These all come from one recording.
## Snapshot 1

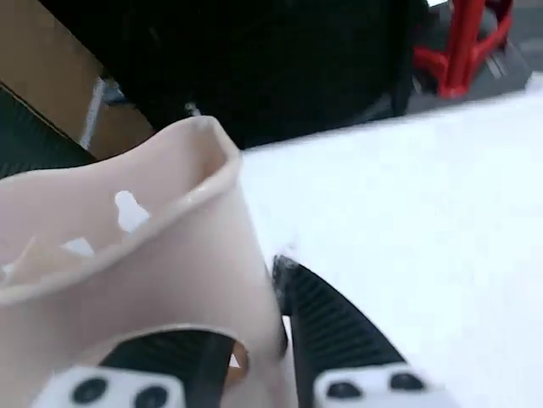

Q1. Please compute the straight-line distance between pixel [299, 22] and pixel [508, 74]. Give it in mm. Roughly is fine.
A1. Just about 1034 mm.

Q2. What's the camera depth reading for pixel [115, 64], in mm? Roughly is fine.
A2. Somewhere near 477 mm.

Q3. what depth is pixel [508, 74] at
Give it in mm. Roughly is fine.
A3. Its depth is about 1203 mm.

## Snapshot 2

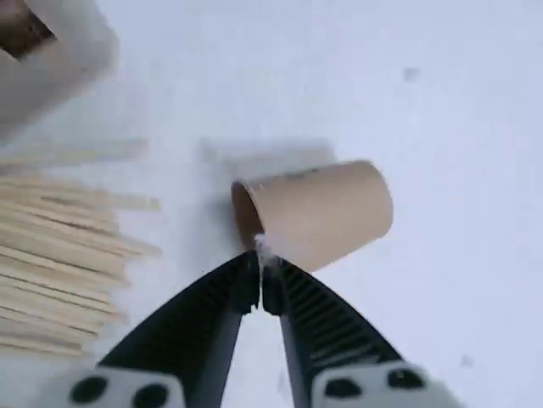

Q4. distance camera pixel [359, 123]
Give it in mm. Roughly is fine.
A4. Depth: 279 mm.

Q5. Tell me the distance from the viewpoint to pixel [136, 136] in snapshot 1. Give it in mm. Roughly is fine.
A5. It's 1274 mm away.

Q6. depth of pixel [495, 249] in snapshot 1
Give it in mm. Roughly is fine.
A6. It's about 228 mm away.

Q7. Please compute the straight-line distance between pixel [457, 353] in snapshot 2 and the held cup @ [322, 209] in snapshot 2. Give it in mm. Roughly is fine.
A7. It comes to 201 mm.

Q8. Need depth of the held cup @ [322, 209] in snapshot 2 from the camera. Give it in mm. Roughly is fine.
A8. I'd say 207 mm.

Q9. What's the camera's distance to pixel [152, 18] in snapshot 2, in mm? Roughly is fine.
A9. Close to 243 mm.

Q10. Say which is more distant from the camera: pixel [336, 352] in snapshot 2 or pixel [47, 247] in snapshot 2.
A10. The farther one is pixel [47, 247] in snapshot 2.

